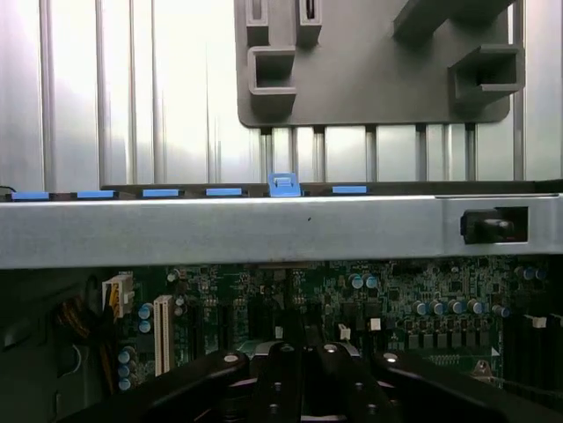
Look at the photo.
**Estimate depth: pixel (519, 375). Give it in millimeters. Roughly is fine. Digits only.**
251

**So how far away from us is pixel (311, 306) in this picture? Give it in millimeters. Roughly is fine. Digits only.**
237

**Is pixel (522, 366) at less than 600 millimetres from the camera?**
Yes

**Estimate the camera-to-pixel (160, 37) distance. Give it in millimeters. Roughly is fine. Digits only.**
258

